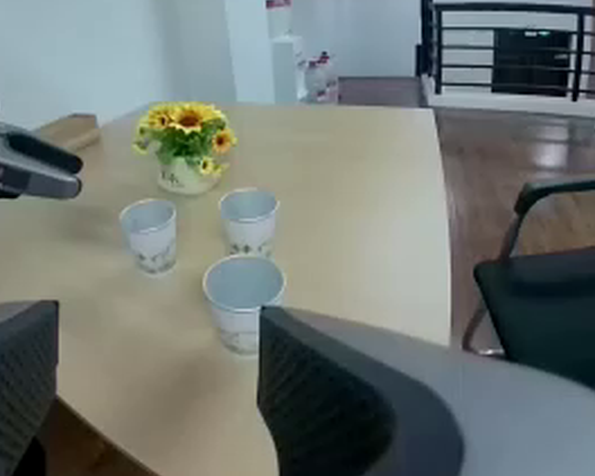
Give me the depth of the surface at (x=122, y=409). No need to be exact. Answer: 292mm
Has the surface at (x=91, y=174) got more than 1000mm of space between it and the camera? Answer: no
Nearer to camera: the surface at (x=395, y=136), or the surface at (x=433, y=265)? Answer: the surface at (x=433, y=265)
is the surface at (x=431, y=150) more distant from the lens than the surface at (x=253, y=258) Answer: yes
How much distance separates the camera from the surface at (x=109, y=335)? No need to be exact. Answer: 354mm
